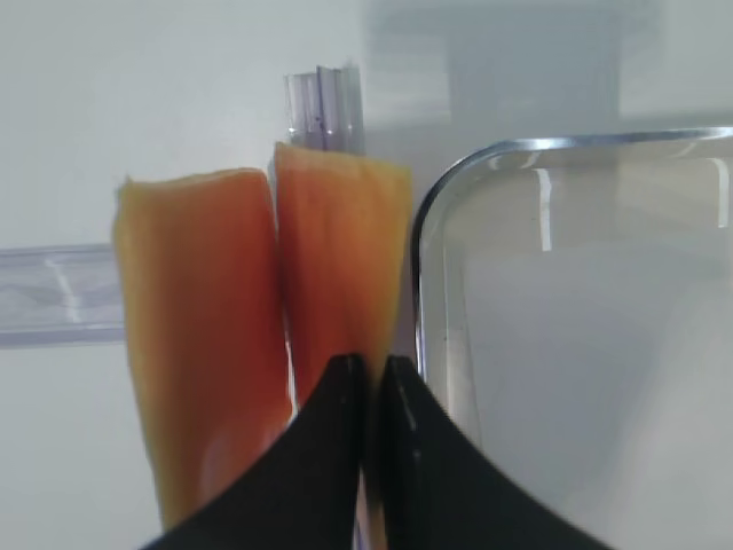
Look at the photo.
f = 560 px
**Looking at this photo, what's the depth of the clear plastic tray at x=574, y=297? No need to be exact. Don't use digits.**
nineteen centimetres

